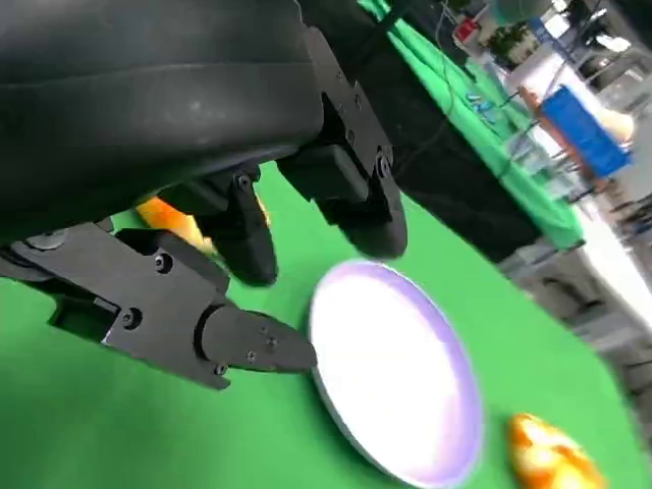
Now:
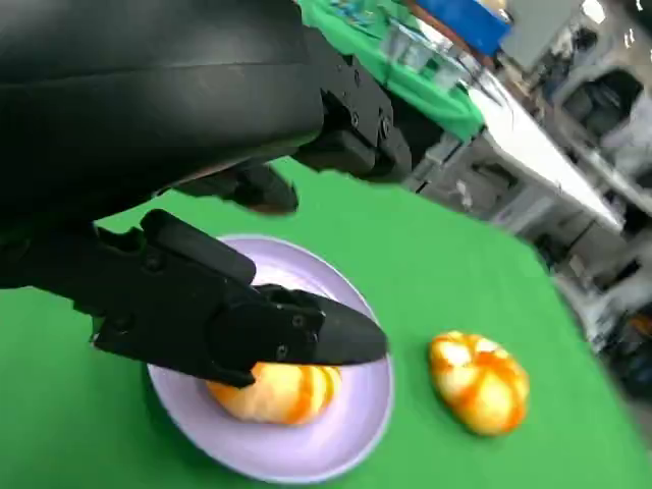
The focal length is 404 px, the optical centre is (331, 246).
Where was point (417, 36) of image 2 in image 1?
[539, 144]
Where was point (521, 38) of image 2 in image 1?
[638, 173]
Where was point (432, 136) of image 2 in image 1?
[529, 236]
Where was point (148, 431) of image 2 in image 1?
[293, 391]
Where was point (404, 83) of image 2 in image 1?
[517, 181]
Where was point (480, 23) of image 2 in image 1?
[601, 149]
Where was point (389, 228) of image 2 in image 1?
[484, 304]
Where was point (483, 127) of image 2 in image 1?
[581, 242]
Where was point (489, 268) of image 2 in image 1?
[567, 373]
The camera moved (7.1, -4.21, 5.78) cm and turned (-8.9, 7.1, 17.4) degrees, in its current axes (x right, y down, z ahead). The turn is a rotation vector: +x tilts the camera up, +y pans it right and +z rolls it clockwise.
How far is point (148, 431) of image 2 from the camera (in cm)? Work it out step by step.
Match in image 1: (293, 391)
Lens distortion: small
Corrected for the turn = (293, 391) rotated by (8.9, -7.1, -17.4) degrees = (280, 337)
Shift in x = 280 − 148 = 132 px
Pixels from centre = 280 − 331 = -51 px
Depth = (focal length × move right − pixels from centre × move ahead) ÷ shift = (404 × 7.1 − (-51) × 5.78) ÷ 132 = (2868.4 − (-294.78)) ÷ 132 = 3163.18 ÷ 132 = 24.0 cm
